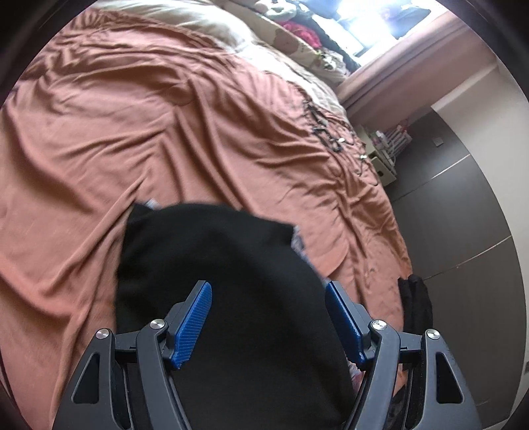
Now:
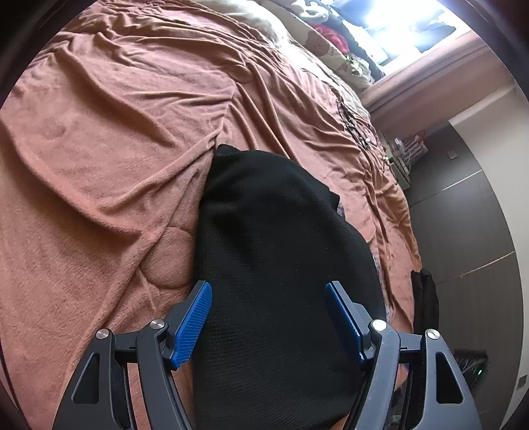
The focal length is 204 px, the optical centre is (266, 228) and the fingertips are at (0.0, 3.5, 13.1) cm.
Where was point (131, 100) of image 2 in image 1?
[56, 163]
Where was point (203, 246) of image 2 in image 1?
[123, 323]
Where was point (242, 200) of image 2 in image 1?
[149, 275]
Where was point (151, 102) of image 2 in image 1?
[75, 159]
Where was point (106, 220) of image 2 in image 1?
[44, 305]
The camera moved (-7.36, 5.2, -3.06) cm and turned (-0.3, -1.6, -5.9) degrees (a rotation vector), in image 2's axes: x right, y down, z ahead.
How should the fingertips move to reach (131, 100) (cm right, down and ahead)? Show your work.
In image 1: (56, 163)
Lens distortion: too large to triangulate
Estimated depth ≈ 17.0 cm
Right of the camera ≈ -16.4 cm
Down from the camera ≈ -15.5 cm
Offset = (right, down, depth) - fingertips = (-16.4, -15.5, 17.0) - (0.0, 3.5, 13.1) = (-16.4, -19.0, 3.9) cm
Between the fingers? no
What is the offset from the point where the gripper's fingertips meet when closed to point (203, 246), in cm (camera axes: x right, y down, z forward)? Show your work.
In image 1: (123, 323)
Lens distortion: too large to triangulate
Estimated depth ≈ 15.5 cm
Right of the camera ≈ -5.0 cm
Down from the camera ≈ 1.4 cm
Offset = (right, down, depth) - fingertips = (-5.0, 1.4, 15.5) - (0.0, 3.5, 13.1) = (-5.0, -2.1, 2.4) cm
Between the fingers? no
